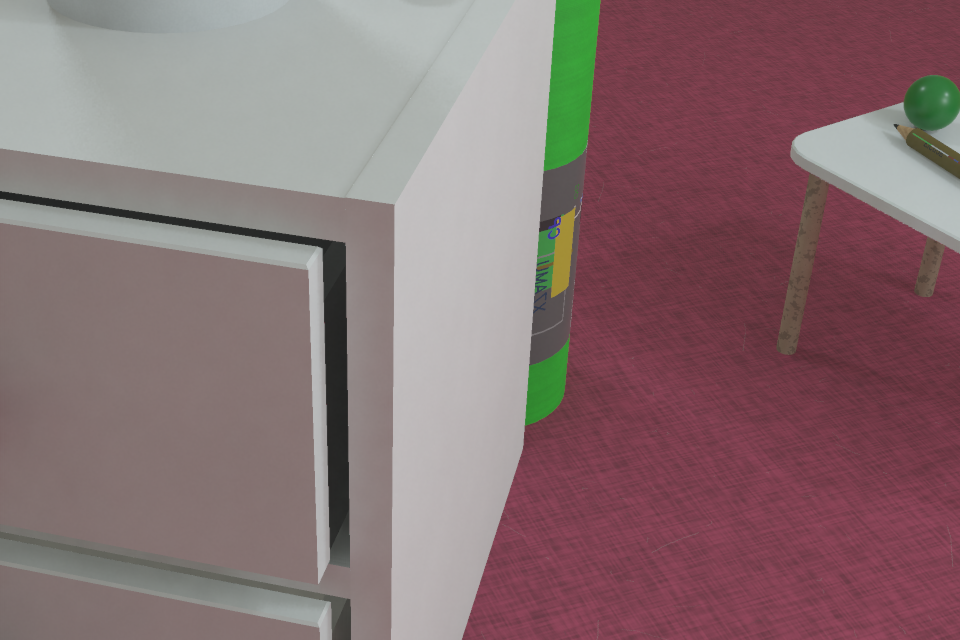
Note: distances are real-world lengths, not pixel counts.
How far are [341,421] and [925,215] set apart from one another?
382 millimetres

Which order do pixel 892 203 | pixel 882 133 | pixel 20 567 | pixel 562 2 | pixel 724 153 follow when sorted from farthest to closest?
1. pixel 724 153
2. pixel 882 133
3. pixel 892 203
4. pixel 562 2
5. pixel 20 567

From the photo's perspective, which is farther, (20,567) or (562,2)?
(562,2)

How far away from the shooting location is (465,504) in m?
0.570

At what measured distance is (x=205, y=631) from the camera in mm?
458

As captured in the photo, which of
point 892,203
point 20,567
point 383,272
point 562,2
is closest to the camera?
point 383,272

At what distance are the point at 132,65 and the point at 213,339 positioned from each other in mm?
105

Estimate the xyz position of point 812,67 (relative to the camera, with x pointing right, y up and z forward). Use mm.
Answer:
(288, 219, 1199)

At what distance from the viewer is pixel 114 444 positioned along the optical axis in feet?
1.383

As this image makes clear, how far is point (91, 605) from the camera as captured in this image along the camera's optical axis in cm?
46.3

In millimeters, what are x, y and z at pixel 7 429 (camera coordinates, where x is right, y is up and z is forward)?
(-146, -34, 428)

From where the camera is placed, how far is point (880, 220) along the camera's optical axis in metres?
0.969

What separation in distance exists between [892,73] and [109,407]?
0.941m

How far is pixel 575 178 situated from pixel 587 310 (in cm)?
17.9

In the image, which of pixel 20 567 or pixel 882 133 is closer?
pixel 20 567

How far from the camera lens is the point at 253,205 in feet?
1.243

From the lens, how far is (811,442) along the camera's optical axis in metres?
0.752

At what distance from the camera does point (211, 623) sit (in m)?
0.455

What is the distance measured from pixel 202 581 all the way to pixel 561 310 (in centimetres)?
31.7

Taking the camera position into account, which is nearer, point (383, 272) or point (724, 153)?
point (383, 272)

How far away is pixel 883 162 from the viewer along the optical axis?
747mm

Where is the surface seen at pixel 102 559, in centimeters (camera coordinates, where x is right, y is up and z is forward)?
(-12.7, -8.1, 46.5)

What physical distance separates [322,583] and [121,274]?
5.02 inches
